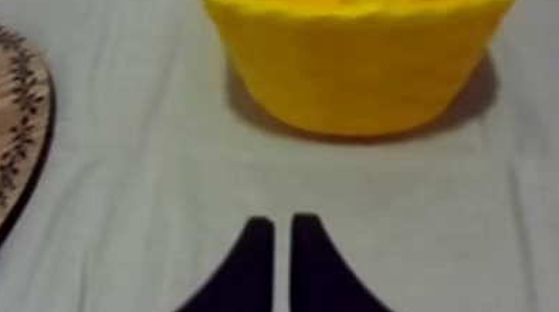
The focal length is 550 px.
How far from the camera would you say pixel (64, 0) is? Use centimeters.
Approximately 45.4 centimeters.
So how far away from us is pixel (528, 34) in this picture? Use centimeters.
Approximately 39.7 centimeters.
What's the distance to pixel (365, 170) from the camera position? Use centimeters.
Approximately 32.5 centimeters.
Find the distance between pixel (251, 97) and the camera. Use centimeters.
Approximately 36.6 centimeters.
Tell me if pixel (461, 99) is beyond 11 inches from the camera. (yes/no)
Yes.
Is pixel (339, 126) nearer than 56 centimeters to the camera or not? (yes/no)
Yes.
